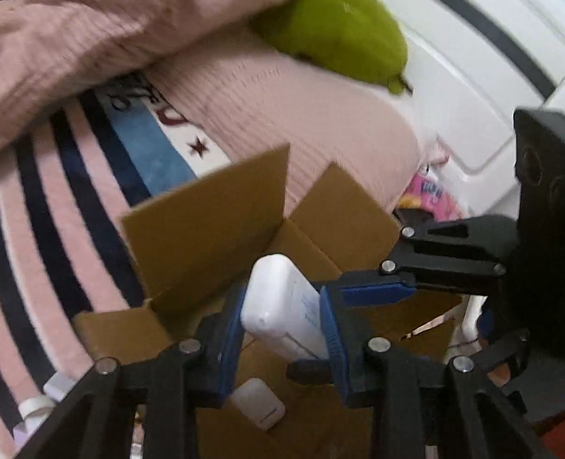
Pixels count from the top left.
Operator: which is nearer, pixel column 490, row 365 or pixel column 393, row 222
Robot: pixel column 490, row 365
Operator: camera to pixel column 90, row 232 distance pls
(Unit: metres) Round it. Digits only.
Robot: 0.26
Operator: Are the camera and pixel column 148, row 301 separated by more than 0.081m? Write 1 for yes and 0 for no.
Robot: 1
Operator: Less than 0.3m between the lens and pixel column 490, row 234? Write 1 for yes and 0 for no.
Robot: 1
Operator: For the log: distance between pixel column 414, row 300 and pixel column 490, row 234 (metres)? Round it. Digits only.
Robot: 0.09
